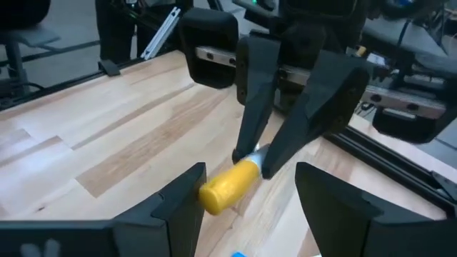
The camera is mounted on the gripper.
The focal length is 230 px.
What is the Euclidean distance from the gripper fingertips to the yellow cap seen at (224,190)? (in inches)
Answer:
0.9
